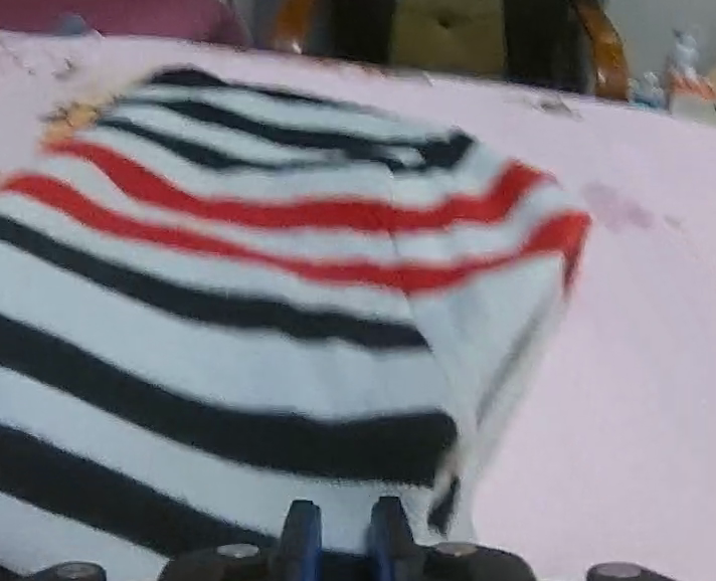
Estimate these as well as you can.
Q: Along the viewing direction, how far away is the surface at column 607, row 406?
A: roughly 246 millimeters
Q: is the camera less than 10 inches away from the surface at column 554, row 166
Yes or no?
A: no
